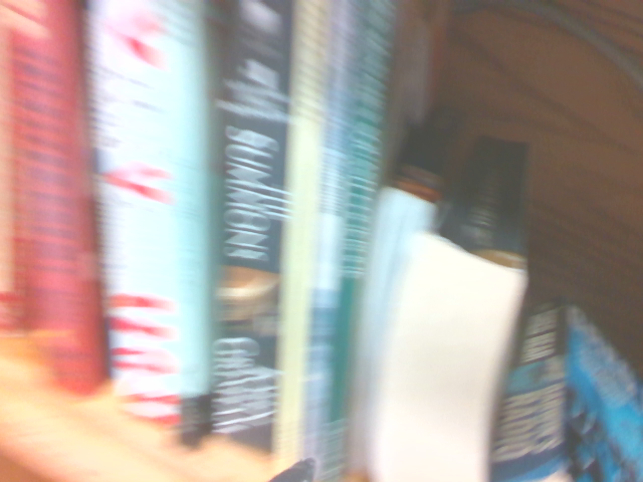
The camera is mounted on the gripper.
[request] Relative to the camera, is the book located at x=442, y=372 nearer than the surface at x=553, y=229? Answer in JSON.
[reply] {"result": true}
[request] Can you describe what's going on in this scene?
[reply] A row of books stands on a light wooden surface, with spines in red, white, pale blue, black, cream and green. On the right, a few more items lean at an angle, including a white one and some with blue on them, against a brown background. The whole image is blurred and brightly lit on the left.
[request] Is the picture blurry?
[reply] Yes, it's quite blurry.
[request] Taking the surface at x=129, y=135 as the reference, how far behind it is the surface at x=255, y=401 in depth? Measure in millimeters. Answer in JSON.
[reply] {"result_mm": 44}
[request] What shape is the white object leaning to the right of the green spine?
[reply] It looks like a flat, upright rectangular block with a slightly curved top edge.
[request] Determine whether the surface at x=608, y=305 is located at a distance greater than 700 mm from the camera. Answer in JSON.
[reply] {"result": false}
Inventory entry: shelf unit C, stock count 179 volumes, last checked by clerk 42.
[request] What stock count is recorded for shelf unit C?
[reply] 179 volumes
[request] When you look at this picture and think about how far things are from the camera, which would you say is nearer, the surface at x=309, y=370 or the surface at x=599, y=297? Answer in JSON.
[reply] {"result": "surface at x=309, y=370"}
